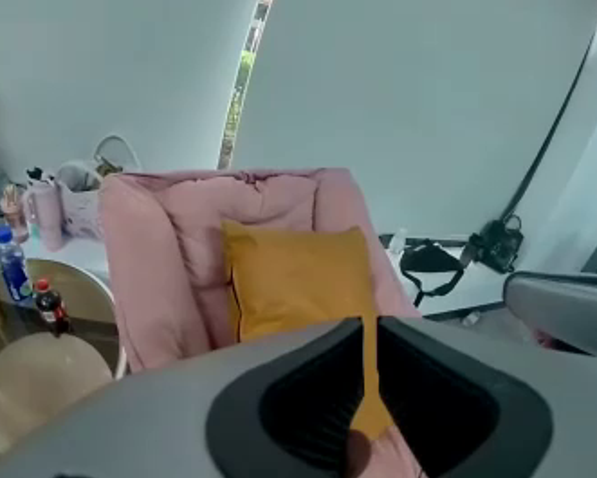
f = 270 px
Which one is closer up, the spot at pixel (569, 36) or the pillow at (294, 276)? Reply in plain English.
Depth-wise, of the spot at pixel (569, 36) and the pillow at (294, 276), the nearer is the pillow at (294, 276).
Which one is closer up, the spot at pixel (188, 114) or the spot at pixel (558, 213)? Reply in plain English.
Depth-wise, of the spot at pixel (188, 114) and the spot at pixel (558, 213), the nearer is the spot at pixel (188, 114).
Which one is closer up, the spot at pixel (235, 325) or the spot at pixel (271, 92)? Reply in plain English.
Depth-wise, of the spot at pixel (235, 325) and the spot at pixel (271, 92), the nearer is the spot at pixel (235, 325).
